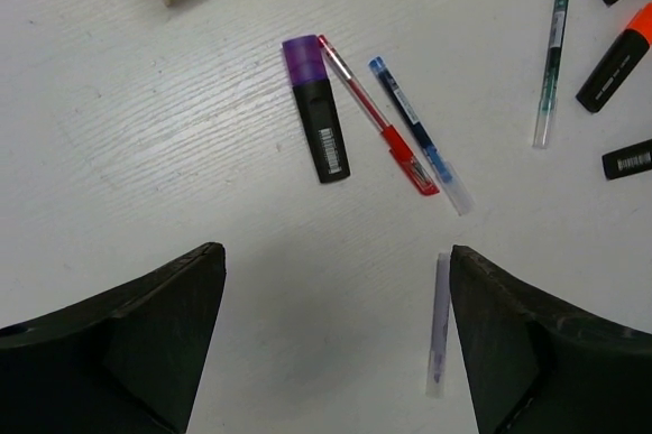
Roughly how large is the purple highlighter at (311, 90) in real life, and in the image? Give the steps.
True size ≈ 10.4 cm
Endpoints: (298, 39), (336, 180)
Size in the image = √((336 - 298)² + (180 - 39)²) = 146 px
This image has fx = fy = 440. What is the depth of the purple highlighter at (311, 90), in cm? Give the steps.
Distance = focal length × true size / size in the image = 440 × 10.4 / 146 = 31.3 cm
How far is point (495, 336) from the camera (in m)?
0.10
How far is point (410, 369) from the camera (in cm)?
36.1
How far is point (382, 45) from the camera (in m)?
0.34
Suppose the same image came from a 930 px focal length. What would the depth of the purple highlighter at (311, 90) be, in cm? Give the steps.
Distance = focal length × true size / size in the image = 930 × 10.4 / 146 = 66.2 cm
